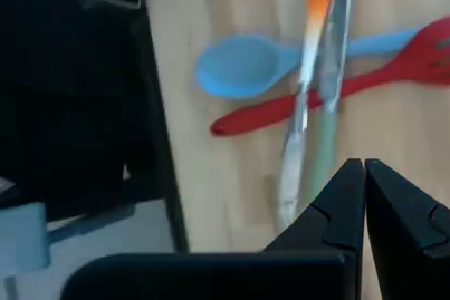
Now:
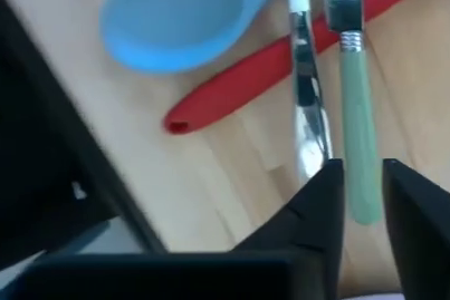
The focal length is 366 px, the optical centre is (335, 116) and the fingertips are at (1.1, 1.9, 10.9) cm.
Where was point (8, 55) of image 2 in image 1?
[138, 67]
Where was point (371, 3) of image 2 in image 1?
[347, 87]
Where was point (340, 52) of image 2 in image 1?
[321, 111]
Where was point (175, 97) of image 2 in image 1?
[222, 113]
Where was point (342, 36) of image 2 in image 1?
[325, 102]
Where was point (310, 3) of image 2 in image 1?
[312, 79]
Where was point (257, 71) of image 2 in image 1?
[272, 110]
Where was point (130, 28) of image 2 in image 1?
[210, 69]
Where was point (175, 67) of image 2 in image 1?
[228, 96]
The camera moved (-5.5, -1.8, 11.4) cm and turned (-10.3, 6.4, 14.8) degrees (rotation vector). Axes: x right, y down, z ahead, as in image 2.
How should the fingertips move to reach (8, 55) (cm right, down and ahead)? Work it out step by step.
Same point in image 1: (138, 67)
Lens distortion: small
With the camera's turn undone = (138, 67) rotated by (10.3, -6.4, -14.8) degrees = (59, 56)
Shift in x = 59 - 8 = 51 px
Pixels from centre = 59 - 335 = -276 px
Depth = (focal length * move right - pixels from centre * move ahead) / shift = (366 * (-5.5) - (-276) * 11.4) / 51 = (-2013 - (-3146.4)) / 51 = 1133.4 / 51 = 22.2 cm
Right of the camera ~ -20.2 cm
Down from the camera ~ -3.8 cm
Offset = (right, down, depth) - fingertips = (-20.2, -3.8, 22.2) - (1.1, 1.9, 10.9) = (-21.3, -5.7, 11.3) cm
Between the fingers? no
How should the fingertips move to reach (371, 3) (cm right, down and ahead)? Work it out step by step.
Same point in image 1: (347, 87)
Lens distortion: small
With the camera's turn undone = (347, 87) rotated by (10.3, -6.4, -14.8) degrees = (289, 23)
Shift in x = 289 - 371 = -82 px
Pixels from centre = 289 - 335 = -46 px
Depth = (focal length * move right - pixels from centre * move ahead) / shift = (366 * (-5.5) - (-46) * 11.4) / (-82) = (-2013 - (-524.4)) / (-82) = -1488.6 / (-82) = 18.2 cm
Right of the camera = (x - centre x) * depth / focal length = (371 - 335) * 18.2 / 366 = 1.8 cm
Down from the camera = (y - centre y) * depth / focal length = (3 - 116) * 18.2 / 366 = -5.6 cm
Offset = (right, down, depth) - fingertips = (1.8, -5.6, 18.2) - (1.1, 1.9, 10.9) = (0.7, -7.5, 7.3) cm
Between the fingers? no
